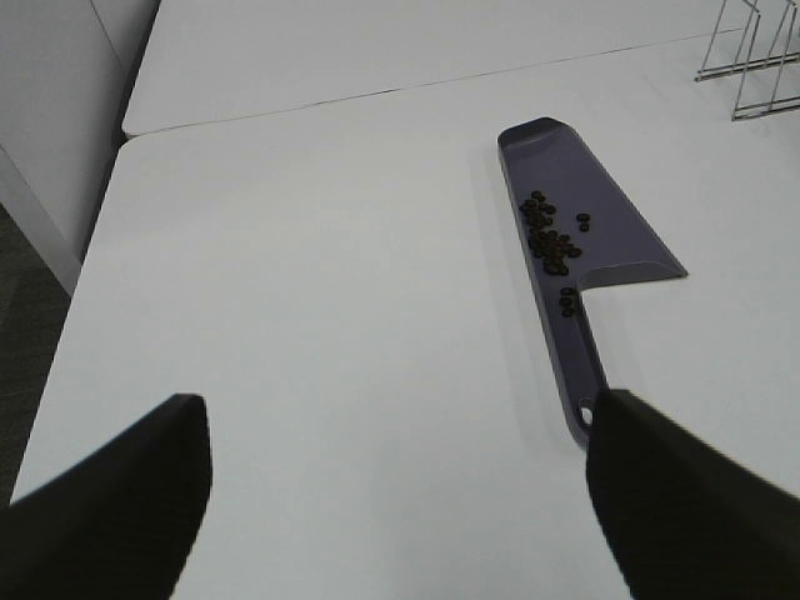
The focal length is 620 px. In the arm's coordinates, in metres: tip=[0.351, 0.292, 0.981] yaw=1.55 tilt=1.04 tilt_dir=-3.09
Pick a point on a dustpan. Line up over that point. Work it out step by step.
Dustpan: at (618, 233)
Going straight down, the gripper lands: below the picture
Offset right in the picture ~ 0.151 m
Offset up in the picture ~ 0.281 m
Picture right, in the arm's axes = (cos(yaw), sin(yaw)) = (cos(1.55), sin(1.55)) = (0.021, 1.000)
Picture up, in the arm's axes = (-sin(yaw), cos(yaw)) = (-1.000, 0.021)
Move = offset right * picture right + offset up * picture up = 0.151 * (0.021, 1.000) + 0.281 * (-1.000, 0.021) = (-0.278, 0.157) m
Target = tip + move = (0.351, 0.292) + (-0.278, 0.157) = (0.073, 0.449) m
Distance to move = sqrt((-0.278)**2 + 0.157**2) = 0.319 m
Lined up to begin with (within 0.02 m)? 0.319 >= 0.02, so no
